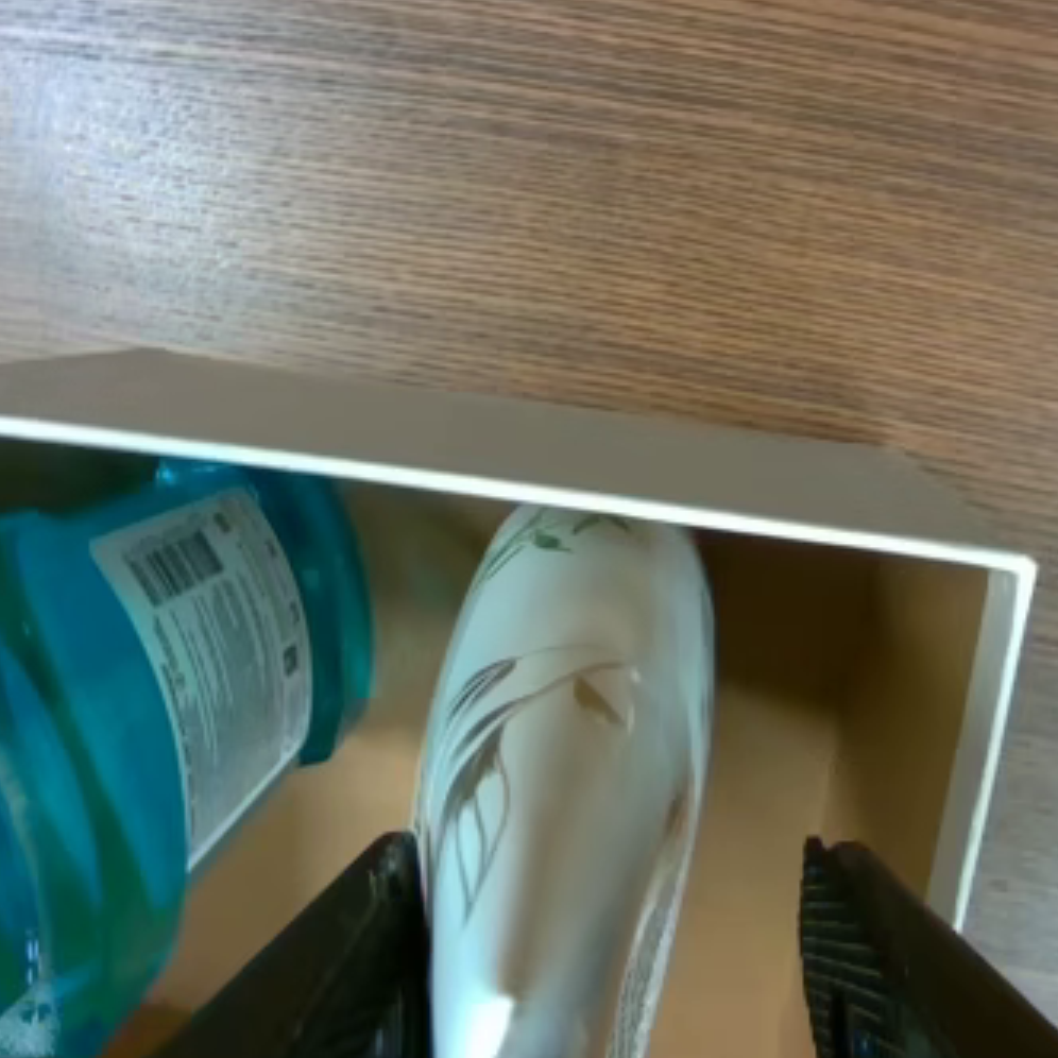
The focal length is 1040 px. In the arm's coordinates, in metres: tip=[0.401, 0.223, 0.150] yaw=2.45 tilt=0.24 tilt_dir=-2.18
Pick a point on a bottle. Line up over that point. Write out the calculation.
Bottle: at (81, 670)
Going straight down, the gripper lands at: (657, 526)
Error right in the image ≈ -0.078 m
Error up in the image ≈ 0.003 m
Image right, in the arm's axes = (cos(yaw), sin(yaw)) = (cos(2.45), sin(2.45)) = (-0.770, 0.638)
Image up, in the arm's axes = (-sin(yaw), cos(yaw)) = (-0.638, -0.770)
Move = error right × image right + error up × image up = -0.078 × (-0.770, 0.638) + 0.003 × (-0.638, -0.770) = (0.058, -0.052) m
Goal = tip + move = (0.401, 0.223) + (0.058, -0.052) = (0.459, 0.171) m
Distance to move = √(0.058² + (-0.052)²) = 0.078 m
Lined up before moving (within 0.02 m)? 0.078 ≥ 0.02, so no
